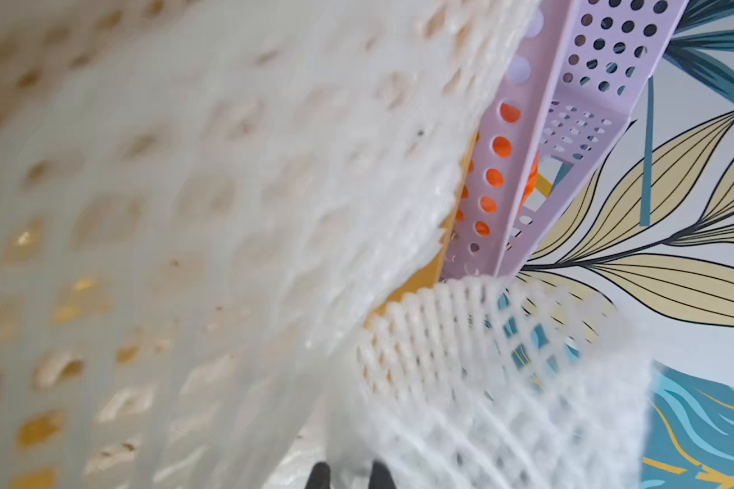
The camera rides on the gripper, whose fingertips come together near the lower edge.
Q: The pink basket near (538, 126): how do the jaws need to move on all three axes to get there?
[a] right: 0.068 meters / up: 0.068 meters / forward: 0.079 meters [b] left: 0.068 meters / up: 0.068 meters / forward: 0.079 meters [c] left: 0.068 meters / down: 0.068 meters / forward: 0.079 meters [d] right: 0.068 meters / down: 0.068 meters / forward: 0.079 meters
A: a
